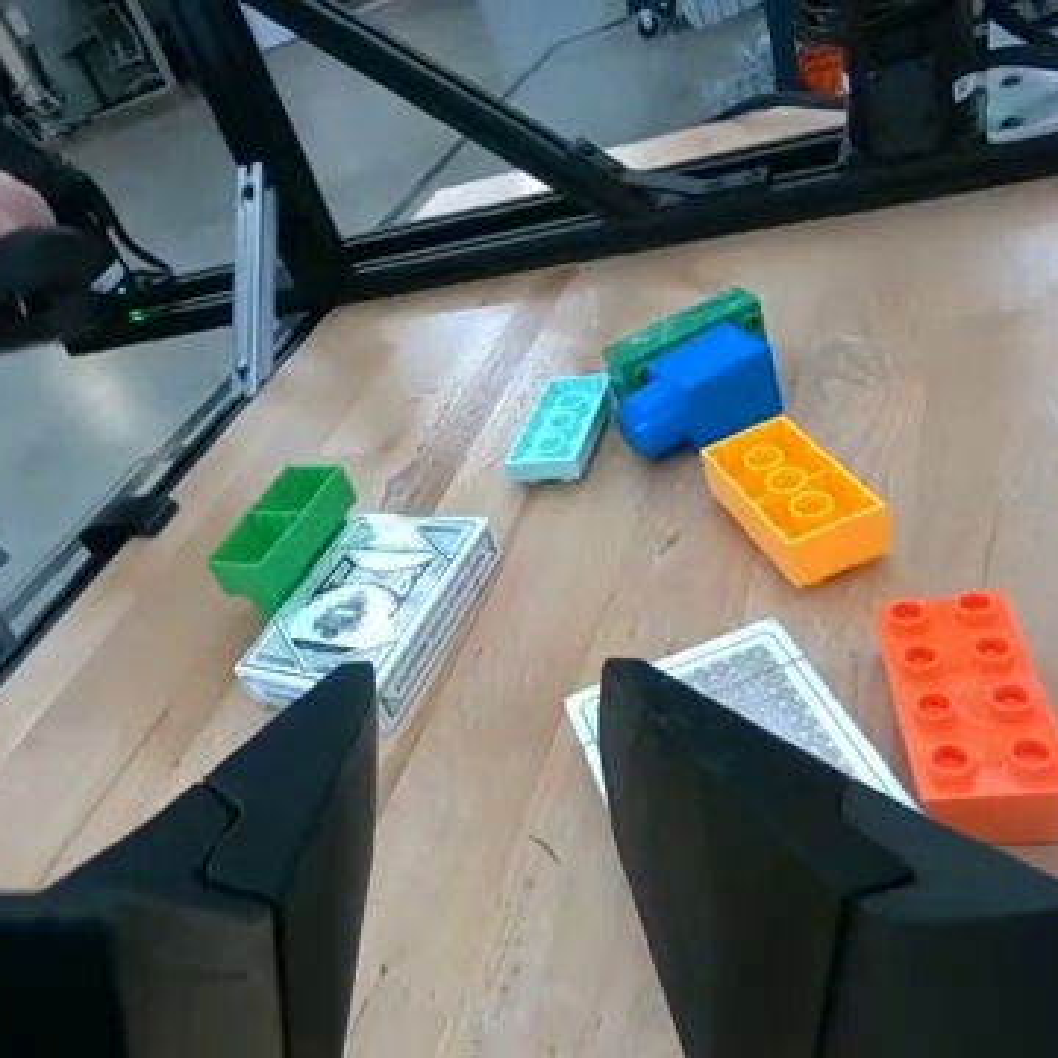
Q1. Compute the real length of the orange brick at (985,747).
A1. 64 millimetres.

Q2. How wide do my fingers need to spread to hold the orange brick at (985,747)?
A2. 33 millimetres.

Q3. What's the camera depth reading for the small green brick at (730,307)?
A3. 391 millimetres.

